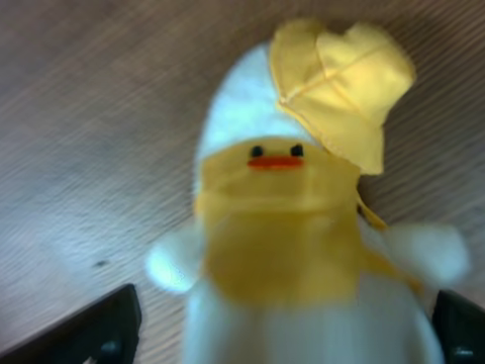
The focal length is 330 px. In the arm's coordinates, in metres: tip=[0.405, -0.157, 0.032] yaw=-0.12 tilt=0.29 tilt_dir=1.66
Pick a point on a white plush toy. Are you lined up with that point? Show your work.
White plush toy: at (311, 76)
Spot straight below the gripper: (298, 246)
Gap right in the picture: about 0.004 m
Gap up in the picture: about 0.066 m
Picture right, in the arm's axes = (cos(yaw), sin(yaw)) = (cos(-0.12), sin(-0.12)) = (0.993, -0.120)
Picture up, in the arm's axes = (-sin(yaw), cos(yaw)) = (0.120, 0.993)
Move = gap right * picture right + gap up * picture up = 0.004 * (0.993, -0.120) + 0.066 * (0.120, 0.993) = (0.012, 0.065) m
Target = tip + move = (0.405, -0.157) + (0.012, 0.065) = (0.417, -0.092) m
Length of the move = sqrt(0.012^2 + 0.065^2) = 0.066 m
Lined up (within 0.02 m)? 0.066 >= 0.02, so no
